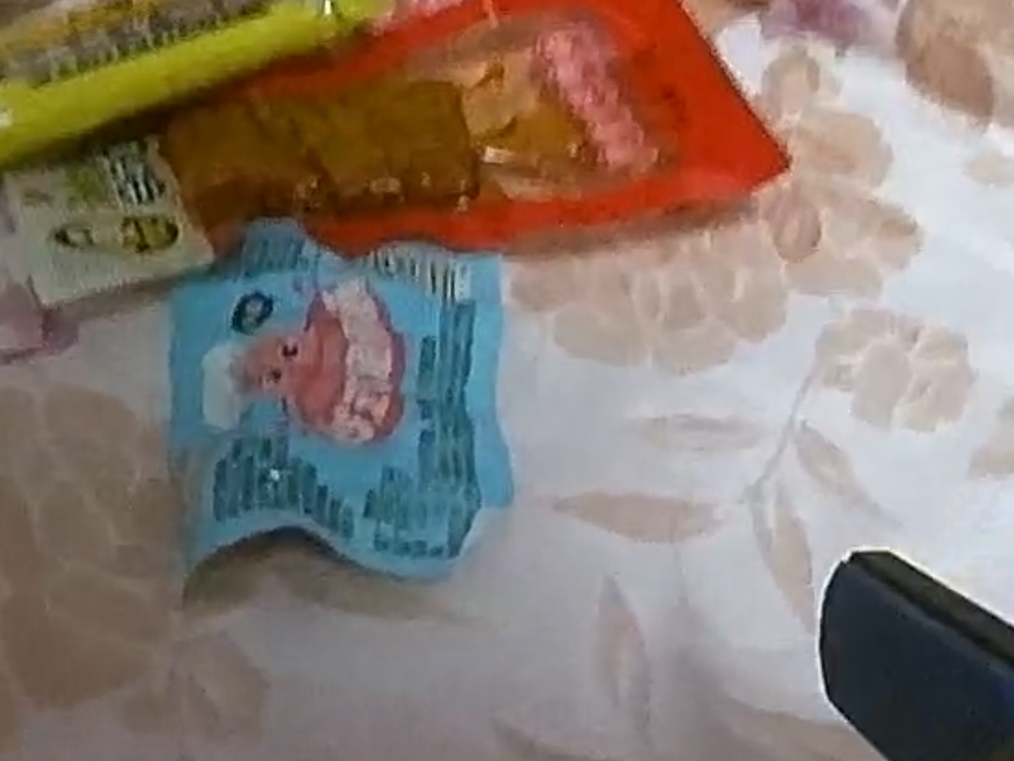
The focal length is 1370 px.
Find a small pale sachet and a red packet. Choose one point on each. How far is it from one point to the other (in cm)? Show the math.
Small pale sachet: pixel (106, 226), depth ≈ 27.9 cm
Red packet: pixel (503, 115), depth ≈ 30.4 cm
Offset across the image ≈ 8.7 cm
Depth offset = 30.4 − 27.9 = 2.5 cm
Straight-line distance = √(offset across the image² + depth offset²) = √(8.7² + 2.5²) = 9.1 cm
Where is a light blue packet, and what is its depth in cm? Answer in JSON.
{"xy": [337, 410], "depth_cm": 24.0}
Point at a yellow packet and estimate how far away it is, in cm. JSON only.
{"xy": [146, 54], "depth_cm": 29.6}
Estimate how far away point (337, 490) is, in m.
0.226
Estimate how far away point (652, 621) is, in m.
0.223
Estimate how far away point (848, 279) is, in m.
0.291
